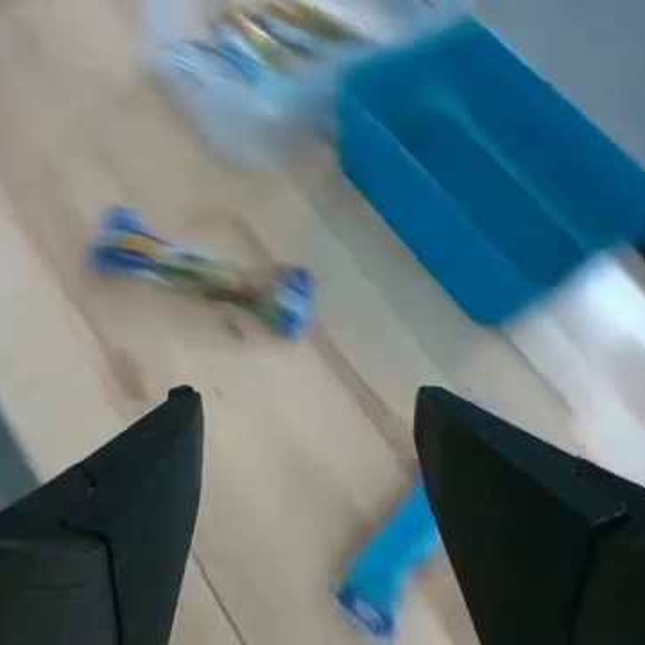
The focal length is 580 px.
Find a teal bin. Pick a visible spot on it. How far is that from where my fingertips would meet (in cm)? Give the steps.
Where the fingertips would meet: at (324, 420), depth ≈ 10.9 cm
Teal bin: at (507, 190), depth ≈ 41.9 cm
Forward = object depth − fingertip depth = 41.9 − 10.9 = 31.0 cm
Right of the fingertips ≈ 16.3 cm
Down from the fingertips ≈ -11.2 cm
Straight-line distance = √(forward² + right² + down²) = √(31.0² + 16.3² + (-11.2)²) = 36.8 cm
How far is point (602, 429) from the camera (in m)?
0.347
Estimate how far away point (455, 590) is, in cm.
29.9
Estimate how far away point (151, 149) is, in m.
0.405
